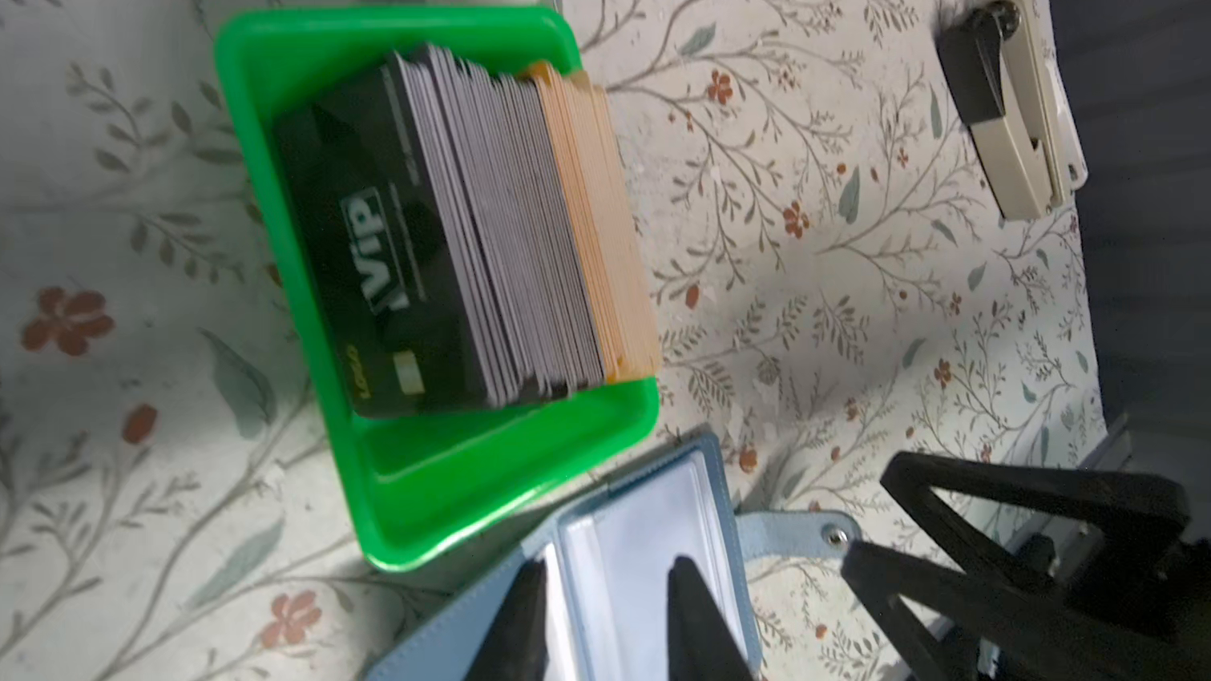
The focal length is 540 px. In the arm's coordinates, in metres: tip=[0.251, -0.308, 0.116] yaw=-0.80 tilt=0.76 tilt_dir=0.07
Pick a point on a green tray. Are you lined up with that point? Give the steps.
Green tray: at (418, 493)
Spot straight below the gripper: (467, 492)
Gap right in the picture ≈ -0.010 m
Gap up in the picture ≈ -0.002 m
Picture right, in the arm's axes = (cos(yaw), sin(yaw)) = (cos(-0.80), sin(-0.80)) = (0.697, -0.717)
Picture up, in the arm's axes = (-sin(yaw), cos(yaw)) = (0.717, 0.697)
Move = gap right × picture right + gap up × picture up = -0.010 × (0.697, -0.717) + (-0.002) × (0.717, 0.697) = (-0.008, 0.006) m
Goal = tip + move = (0.251, -0.308) + (-0.008, 0.006) = (0.243, -0.302) m
Length of the move = √((-0.008)² + 0.006²) = 0.010 m
Lined up (within 0.02 m)? 0.010 < 0.02, so yes
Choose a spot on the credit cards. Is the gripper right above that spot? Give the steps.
Credit cards: at (469, 235)
Spot straight below the gripper: (467, 492)
Gap right in the picture ≈ -0.006 m
Gap up in the picture ≈ 0.067 m
Picture right, in the arm's axes = (cos(yaw), sin(yaw)) = (cos(-0.80), sin(-0.80)) = (0.697, -0.717)
Picture up, in the arm's axes = (-sin(yaw), cos(yaw)) = (0.717, 0.697)
Move = gap right × picture right + gap up × picture up = -0.006 × (0.697, -0.717) + 0.067 × (0.717, 0.697) = (0.044, 0.051) m
Goal = tip + move = (0.251, -0.308) + (0.044, 0.051) = (0.295, -0.257) m
Length of the move = √(0.044² + 0.051²) = 0.067 m
Lined up (within 0.02 m)? 0.067 ≥ 0.02, so no
